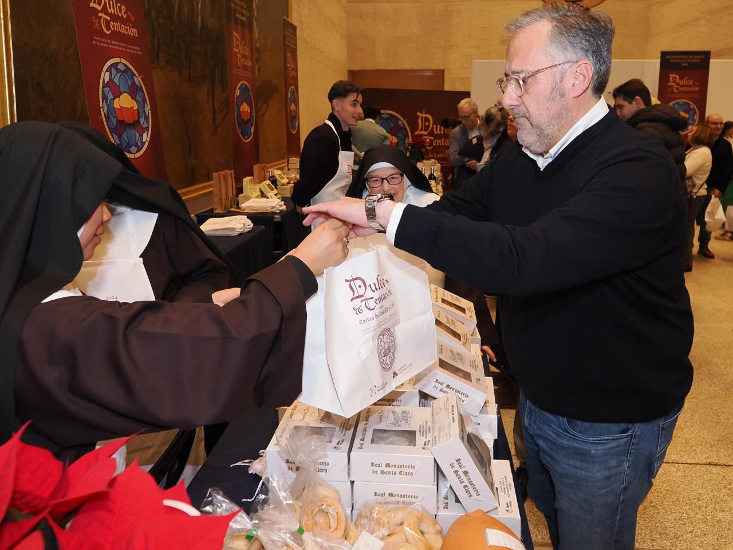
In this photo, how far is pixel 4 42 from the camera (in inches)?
116

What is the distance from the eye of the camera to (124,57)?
4.24 m

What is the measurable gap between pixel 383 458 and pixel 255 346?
463mm

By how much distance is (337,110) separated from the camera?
569cm

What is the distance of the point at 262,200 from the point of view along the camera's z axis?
19.5 feet

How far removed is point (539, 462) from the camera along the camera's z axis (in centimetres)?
204

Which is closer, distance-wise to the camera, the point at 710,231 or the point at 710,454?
the point at 710,454

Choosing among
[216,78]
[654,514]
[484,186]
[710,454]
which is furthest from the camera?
[216,78]

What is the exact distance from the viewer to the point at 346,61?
15482mm

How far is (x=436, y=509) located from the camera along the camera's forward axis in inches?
57.4

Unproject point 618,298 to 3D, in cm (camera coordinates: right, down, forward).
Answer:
(62, 6, 161)

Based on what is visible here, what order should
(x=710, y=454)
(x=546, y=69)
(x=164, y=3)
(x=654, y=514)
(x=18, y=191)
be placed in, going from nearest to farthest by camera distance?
(x=18, y=191)
(x=546, y=69)
(x=654, y=514)
(x=710, y=454)
(x=164, y=3)

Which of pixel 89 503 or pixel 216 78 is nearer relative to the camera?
pixel 89 503

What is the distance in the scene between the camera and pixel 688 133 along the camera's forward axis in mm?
10479

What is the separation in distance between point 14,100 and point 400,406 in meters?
2.54

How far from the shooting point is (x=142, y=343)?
1.08 m

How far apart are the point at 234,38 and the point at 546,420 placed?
6347 mm

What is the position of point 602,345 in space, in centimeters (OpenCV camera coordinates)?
(59, 18, 163)

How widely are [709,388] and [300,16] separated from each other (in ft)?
29.1

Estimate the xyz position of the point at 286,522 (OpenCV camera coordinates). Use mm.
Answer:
(-165, 511, 1290)

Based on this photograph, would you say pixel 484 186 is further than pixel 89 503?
Yes

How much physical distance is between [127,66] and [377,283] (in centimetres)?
360

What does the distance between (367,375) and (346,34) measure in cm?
1507
